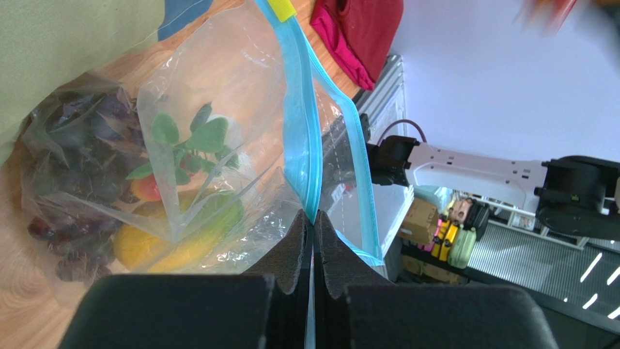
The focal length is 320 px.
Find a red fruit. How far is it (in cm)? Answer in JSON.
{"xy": [145, 189], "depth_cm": 24.8}
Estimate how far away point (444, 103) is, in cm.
79.9
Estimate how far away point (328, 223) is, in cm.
12.2
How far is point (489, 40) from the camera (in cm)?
63.4
